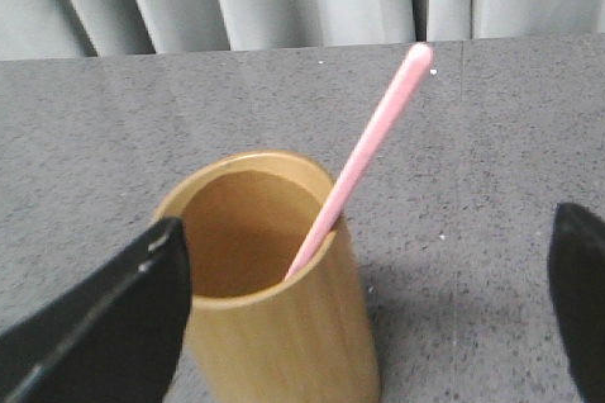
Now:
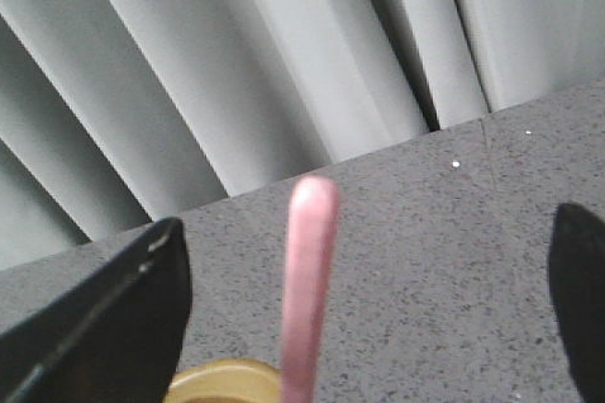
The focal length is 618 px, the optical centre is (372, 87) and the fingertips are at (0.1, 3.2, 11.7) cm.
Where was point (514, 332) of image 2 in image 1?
[449, 198]
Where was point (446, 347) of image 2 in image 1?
[396, 198]
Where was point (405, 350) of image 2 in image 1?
[366, 193]
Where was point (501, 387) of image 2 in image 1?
[432, 230]
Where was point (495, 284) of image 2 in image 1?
[444, 164]
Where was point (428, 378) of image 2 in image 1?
[379, 214]
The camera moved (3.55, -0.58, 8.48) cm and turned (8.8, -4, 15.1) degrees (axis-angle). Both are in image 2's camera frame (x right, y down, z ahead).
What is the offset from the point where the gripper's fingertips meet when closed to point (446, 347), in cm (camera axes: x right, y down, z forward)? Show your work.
Same point in image 1: (396, 198)
Lens distortion: small
With the camera's turn undone = (396, 198) rotated by (-8.8, 4, -15.1) degrees = (483, 283)
Disparity in y = 283 − 347 = -64 px
Pixels from centre = 283 − 87 = 196 px
Depth = (focal length × move down − pixels from centre × move ahead) ÷ disparity = (618 × (-0.58) − 196 × 8.48) ÷ (-64) = (-358.44 − 1662.08) ÷ (-64) = -2020.52 ÷ (-64) = 31.6 cm
Right of the camera = (x − centre x) × depth ÷ focal length = (446 − 372) × 31.6 ÷ 618 = 3.8 cm
Down from the camera = (y − centre y) × depth ÷ focal length = (347 − 87) × 31.6 ÷ 618 = 13.3 cm
Offset = (right, down, depth) − fingertips = (3.8, 13.3, 31.6) − (0.1, 3.2, 11.7) = (3.7, 10.1, 19.9) cm
Between the fingers? no
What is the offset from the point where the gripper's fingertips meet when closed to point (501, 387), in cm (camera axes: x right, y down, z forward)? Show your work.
Same point in image 1: (432, 230)
Lens distortion: small
With the camera's turn undone = (432, 230) rotated by (-8.8, 4, -15.1) degrees = (530, 308)
Disparity in y = 308 − 387 = -79 px
Pixels from centre = 308 − 87 = 221 px
Depth = (focal length × move down − pixels from centre × move ahead) ÷ disparity = (618 × (-0.58) − 221 × 8.48) ÷ (-79) = (-358.44 − 1874.08) ÷ (-79) = -2232.52 ÷ (-79) = 28.3 cm
Right of the camera ≈ 5.8 cm
Down from the camera ≈ 13.5 cm
Offset = (right, down, depth) − fingertips = (5.8, 13.5, 28.3) − (0.1, 3.2, 11.7) = (5.7, 10.3, 16.6) cm
Between the fingers? no
